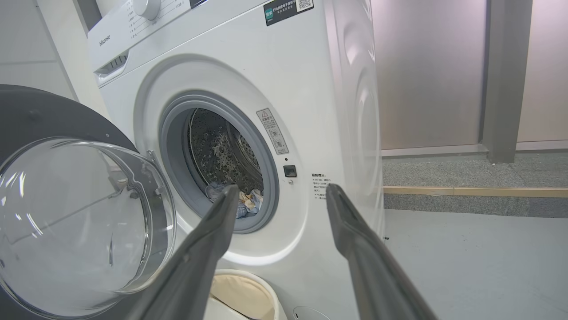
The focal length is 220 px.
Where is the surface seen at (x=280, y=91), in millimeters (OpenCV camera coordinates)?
(-3, -100, 325)

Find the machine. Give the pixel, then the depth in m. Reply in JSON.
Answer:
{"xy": [311, 89], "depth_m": 0.304}

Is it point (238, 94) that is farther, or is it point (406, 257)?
point (406, 257)

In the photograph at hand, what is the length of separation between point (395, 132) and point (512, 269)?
0.71 meters

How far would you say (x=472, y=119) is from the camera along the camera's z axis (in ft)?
3.21

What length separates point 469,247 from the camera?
0.71 meters

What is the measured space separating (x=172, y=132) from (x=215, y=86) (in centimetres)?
21.1

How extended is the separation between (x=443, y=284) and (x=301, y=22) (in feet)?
2.53

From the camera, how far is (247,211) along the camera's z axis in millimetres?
589

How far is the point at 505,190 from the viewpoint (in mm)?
777

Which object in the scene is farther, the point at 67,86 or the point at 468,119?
the point at 67,86

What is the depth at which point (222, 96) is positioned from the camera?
0.40 metres

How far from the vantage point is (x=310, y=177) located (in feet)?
1.17

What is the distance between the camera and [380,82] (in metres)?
1.07

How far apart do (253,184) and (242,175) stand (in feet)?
0.12

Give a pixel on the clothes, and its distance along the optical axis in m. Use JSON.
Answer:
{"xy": [246, 202], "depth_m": 0.588}

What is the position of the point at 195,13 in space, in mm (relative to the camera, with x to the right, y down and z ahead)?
(-139, -232, 344)

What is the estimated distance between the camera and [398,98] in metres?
1.07

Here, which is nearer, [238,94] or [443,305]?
[238,94]
